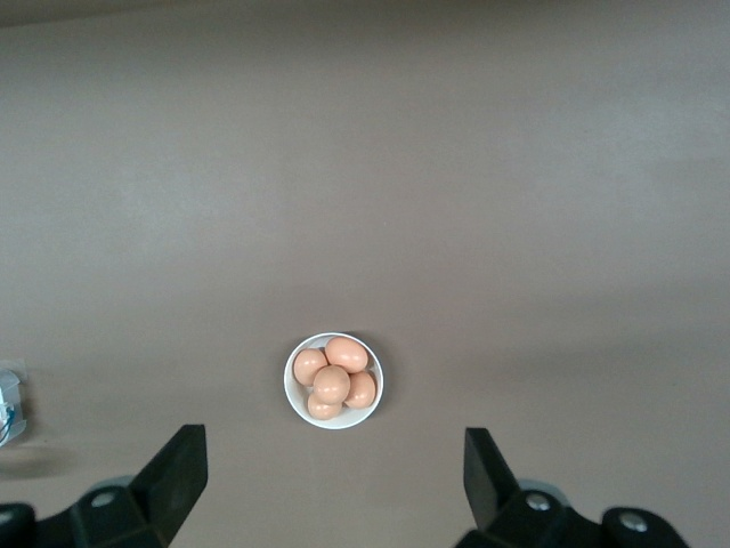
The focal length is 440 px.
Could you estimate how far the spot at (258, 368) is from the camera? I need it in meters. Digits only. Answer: 0.58
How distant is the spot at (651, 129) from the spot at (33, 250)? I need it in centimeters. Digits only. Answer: 80
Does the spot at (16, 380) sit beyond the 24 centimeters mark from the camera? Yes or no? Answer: yes
